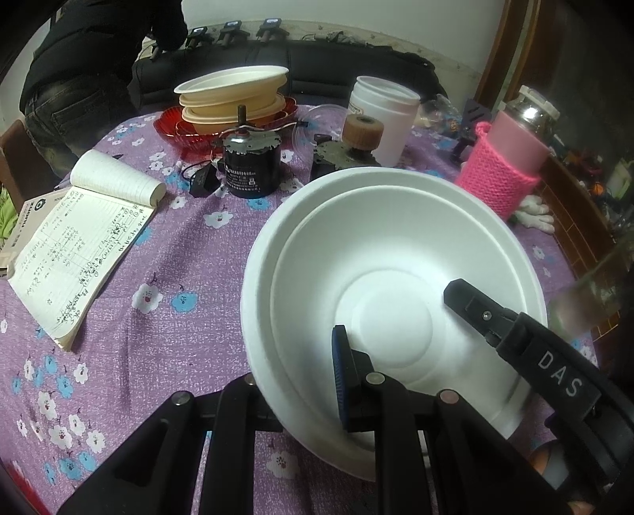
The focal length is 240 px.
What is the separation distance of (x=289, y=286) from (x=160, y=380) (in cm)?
11.2

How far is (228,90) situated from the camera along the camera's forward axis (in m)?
0.195

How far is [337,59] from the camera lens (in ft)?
2.791

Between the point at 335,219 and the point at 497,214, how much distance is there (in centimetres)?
19.8

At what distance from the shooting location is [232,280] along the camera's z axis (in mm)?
171

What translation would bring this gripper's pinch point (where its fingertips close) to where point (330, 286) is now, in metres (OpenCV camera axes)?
(0.009, -0.024, 0.004)

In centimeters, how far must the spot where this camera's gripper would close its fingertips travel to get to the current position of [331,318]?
1.2

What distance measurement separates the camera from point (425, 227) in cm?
14.0

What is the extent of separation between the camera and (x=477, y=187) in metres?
0.197

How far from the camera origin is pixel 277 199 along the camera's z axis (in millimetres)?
231

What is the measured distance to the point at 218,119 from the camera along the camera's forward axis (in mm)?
224

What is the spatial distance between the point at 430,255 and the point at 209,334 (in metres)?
0.154

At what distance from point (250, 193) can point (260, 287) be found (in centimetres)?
16.3

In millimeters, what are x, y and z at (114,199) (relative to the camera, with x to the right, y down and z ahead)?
(-224, -77, 199)

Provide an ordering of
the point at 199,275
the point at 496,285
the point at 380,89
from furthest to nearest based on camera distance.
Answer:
the point at 380,89 > the point at 199,275 > the point at 496,285

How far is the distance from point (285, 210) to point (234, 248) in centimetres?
10.1

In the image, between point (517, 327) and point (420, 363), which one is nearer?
point (517, 327)

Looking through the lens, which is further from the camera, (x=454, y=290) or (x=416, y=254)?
(x=416, y=254)

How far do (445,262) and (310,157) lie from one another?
19.2 centimetres

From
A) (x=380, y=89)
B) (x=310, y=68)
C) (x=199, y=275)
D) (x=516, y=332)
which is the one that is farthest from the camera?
(x=310, y=68)

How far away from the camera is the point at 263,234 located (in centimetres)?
9.6

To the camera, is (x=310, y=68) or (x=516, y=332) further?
(x=310, y=68)

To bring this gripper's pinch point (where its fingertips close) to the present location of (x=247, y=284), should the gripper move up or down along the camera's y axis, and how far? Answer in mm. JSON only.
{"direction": "up", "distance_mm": 29}

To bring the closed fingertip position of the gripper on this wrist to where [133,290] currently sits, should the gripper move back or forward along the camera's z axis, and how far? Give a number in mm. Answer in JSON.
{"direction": "forward", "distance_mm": 23}

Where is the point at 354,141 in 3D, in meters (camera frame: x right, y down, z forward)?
(0.033, -0.103, 0.178)

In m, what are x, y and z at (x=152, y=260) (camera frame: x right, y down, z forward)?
(-0.127, -0.006, 0.163)

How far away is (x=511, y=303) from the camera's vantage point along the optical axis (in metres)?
0.106
